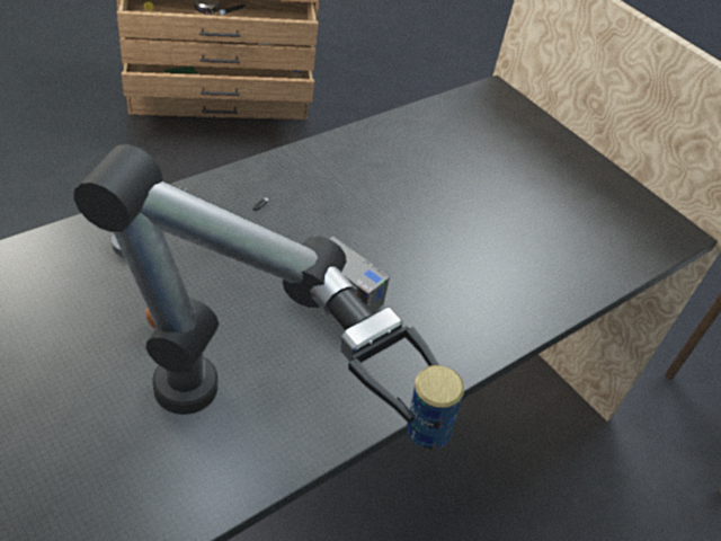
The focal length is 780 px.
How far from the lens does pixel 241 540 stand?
1843mm

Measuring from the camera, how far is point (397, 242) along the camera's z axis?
1.58 meters

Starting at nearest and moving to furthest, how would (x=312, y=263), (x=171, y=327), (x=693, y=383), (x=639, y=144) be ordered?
1. (x=171, y=327)
2. (x=312, y=263)
3. (x=639, y=144)
4. (x=693, y=383)

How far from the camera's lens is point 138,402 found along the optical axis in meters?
1.25

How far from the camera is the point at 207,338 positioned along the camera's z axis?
1.17 m

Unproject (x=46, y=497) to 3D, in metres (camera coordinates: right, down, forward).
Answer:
(-0.449, 0.325, 1.122)

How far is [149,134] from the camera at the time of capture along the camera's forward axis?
2.83m

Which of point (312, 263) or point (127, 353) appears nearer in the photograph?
point (312, 263)

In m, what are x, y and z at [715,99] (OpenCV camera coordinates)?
(0.725, -0.348, 1.598)

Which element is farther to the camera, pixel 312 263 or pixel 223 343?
pixel 223 343

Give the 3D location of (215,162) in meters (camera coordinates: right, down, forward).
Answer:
(-0.511, -0.380, 2.769)

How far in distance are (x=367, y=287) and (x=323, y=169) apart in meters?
0.42

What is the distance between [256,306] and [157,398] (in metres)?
0.26

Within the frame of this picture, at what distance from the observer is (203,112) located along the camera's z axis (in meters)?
2.87

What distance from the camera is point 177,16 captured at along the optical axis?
98.22 inches

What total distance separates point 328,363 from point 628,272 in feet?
2.21

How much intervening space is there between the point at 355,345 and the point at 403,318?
1.085ft

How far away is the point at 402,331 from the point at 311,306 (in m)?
0.16

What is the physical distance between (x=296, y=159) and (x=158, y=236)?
28.30 inches

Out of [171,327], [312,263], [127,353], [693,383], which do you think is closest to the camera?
[171,327]

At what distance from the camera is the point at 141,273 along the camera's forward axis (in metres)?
1.06

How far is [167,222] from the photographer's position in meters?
1.03

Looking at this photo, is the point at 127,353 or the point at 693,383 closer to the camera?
the point at 127,353
